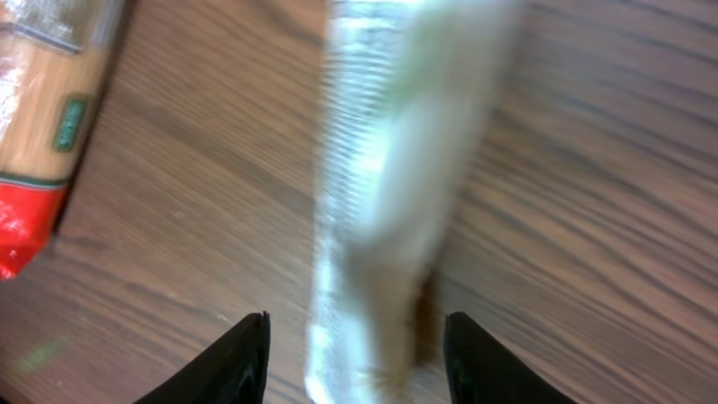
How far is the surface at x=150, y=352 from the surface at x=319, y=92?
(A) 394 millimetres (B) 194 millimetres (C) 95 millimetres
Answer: (B)
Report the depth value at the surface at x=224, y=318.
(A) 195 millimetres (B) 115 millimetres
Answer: (A)
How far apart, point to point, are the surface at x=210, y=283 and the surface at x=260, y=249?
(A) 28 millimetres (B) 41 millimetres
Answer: (B)
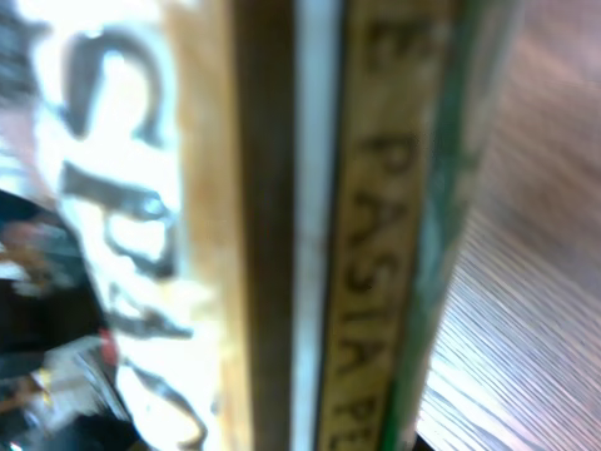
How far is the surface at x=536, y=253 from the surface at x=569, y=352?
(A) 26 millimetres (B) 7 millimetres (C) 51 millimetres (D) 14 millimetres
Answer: (C)
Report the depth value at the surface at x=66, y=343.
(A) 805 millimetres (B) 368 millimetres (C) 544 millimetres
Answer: (B)
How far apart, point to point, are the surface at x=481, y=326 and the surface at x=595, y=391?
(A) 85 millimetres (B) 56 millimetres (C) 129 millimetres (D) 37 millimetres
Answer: (B)
